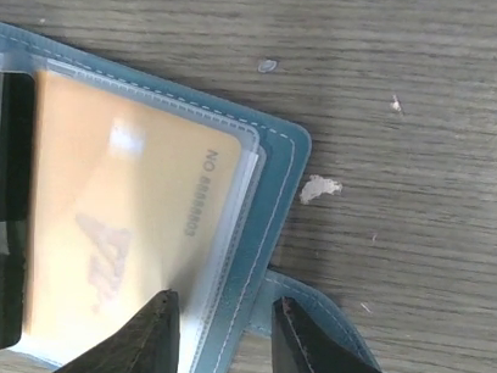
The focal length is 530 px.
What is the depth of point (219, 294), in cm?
14.8
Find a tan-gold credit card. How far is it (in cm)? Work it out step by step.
Pixel: (135, 165)
Edge pixels: (32, 208), (205, 263)
Size in pixels = sqrt((205 - 32)^2 + (263 - 208)^2) = 182 px
Actual size: about 5.0 cm
Distance from the camera = focal length * actual size / size in pixels = 530 * 5.0 / 182 = 14.6 cm
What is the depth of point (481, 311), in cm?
14.1
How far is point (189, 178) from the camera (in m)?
0.134
